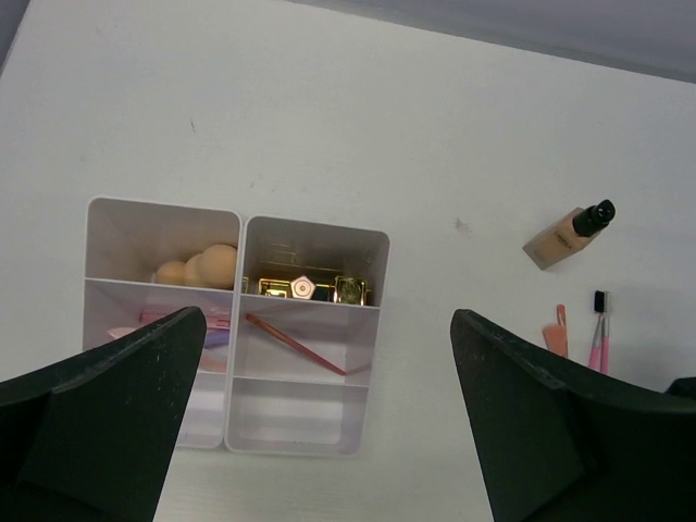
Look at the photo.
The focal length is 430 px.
Distance from the fingertips to the white organizer at (314, 228): 136 mm.
The side offset from the fingertips to the thin red stick at (294, 343) works out to 36 mm to the left.
